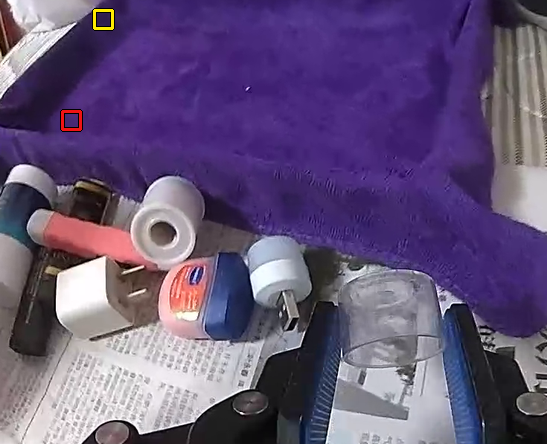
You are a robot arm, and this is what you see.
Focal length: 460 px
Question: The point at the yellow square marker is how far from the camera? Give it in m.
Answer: about 0.374 m

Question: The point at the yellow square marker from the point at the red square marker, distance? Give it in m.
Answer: about 0.121 m

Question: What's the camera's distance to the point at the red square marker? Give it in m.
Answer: about 0.317 m

